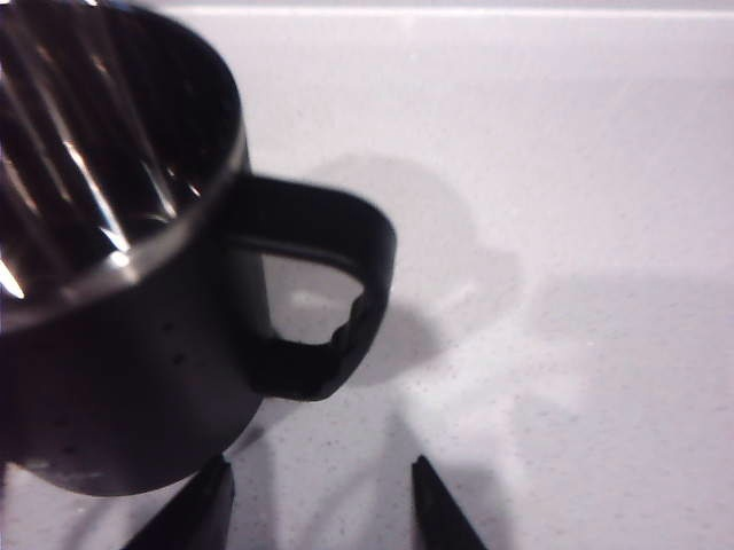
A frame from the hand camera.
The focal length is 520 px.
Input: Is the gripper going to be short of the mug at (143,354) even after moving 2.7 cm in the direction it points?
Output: no
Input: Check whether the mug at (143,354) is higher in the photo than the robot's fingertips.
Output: yes
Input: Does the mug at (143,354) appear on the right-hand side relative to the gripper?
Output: no
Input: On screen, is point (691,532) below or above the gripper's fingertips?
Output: below
